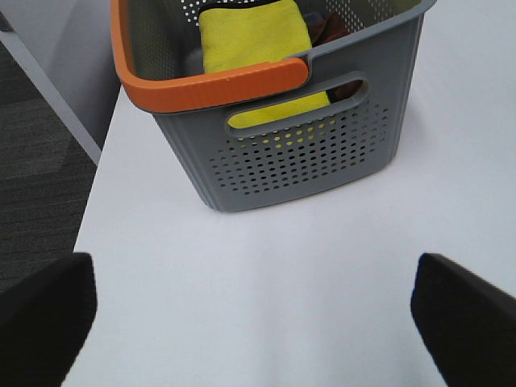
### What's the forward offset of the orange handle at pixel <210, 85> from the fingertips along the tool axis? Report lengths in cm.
18.0 centimeters

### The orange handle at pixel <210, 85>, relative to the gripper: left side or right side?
left

